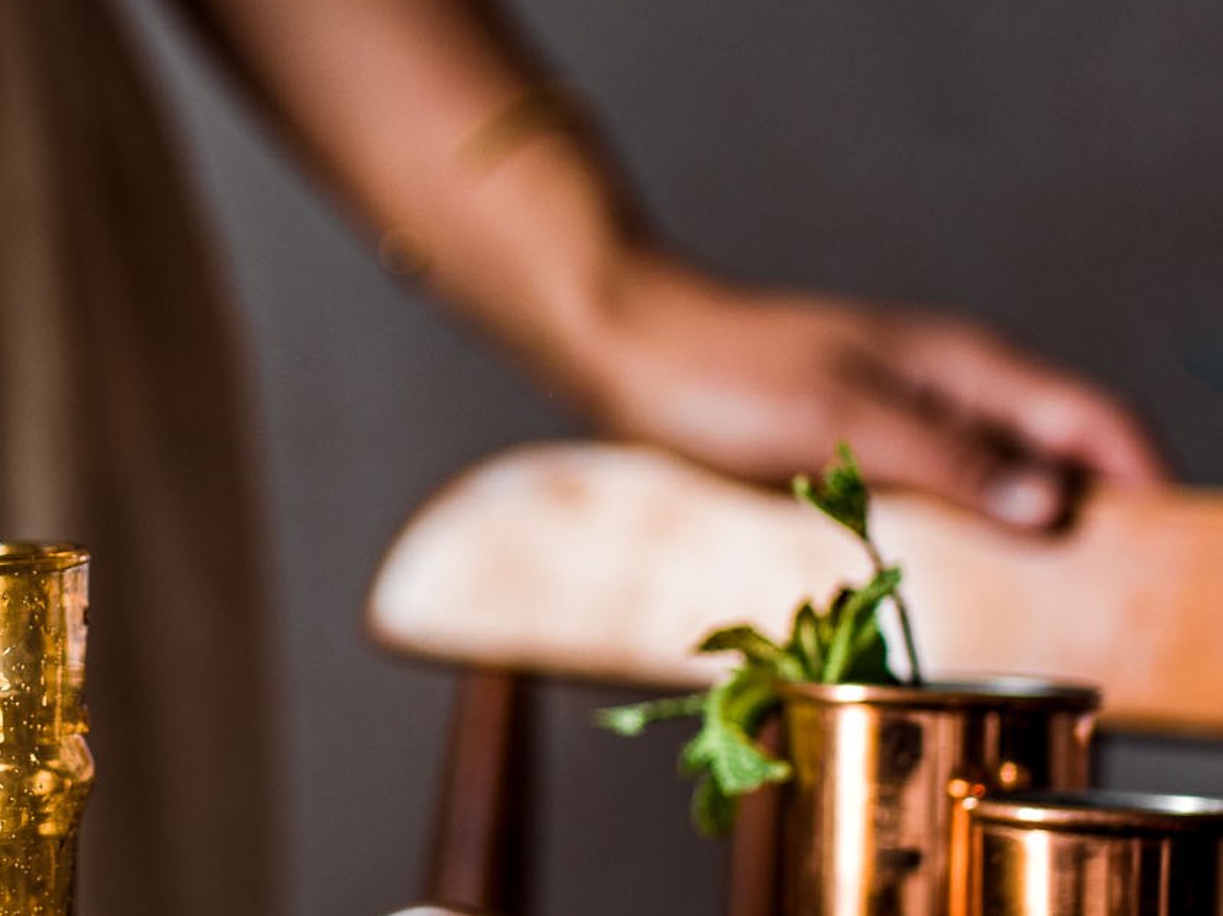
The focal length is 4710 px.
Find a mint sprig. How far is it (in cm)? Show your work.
Location: (783, 664)
Endpoints: (695, 826), (872, 507)
Apparent span = √((872 − 695)² + (826 − 507)²) = 365 px
True span ≈ 6.3 cm
Distance = focal length × true span ÷ apparent span = 4710 × 6.3 ÷ 365 = 81.3 cm
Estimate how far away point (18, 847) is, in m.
0.732
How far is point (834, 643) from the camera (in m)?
0.814
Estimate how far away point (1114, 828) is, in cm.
72.9
